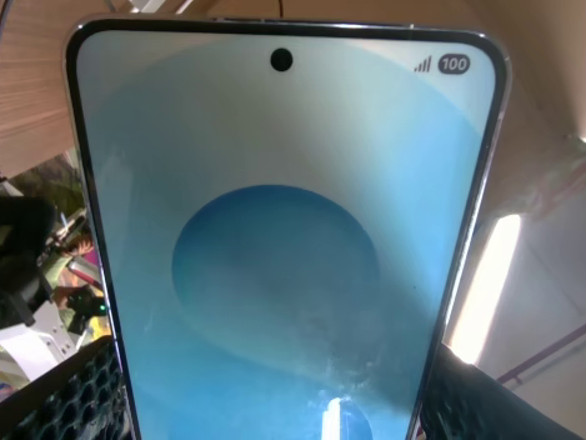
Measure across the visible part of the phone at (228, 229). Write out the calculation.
Actual size ~ 7.1 cm
Edges: (93, 228), (468, 232)
Size in pixels = sqrt((468 - 93)**2 + (232 - 228)**2) = 375 px
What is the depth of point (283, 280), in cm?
8.1
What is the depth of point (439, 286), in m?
0.080
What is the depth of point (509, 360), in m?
2.563
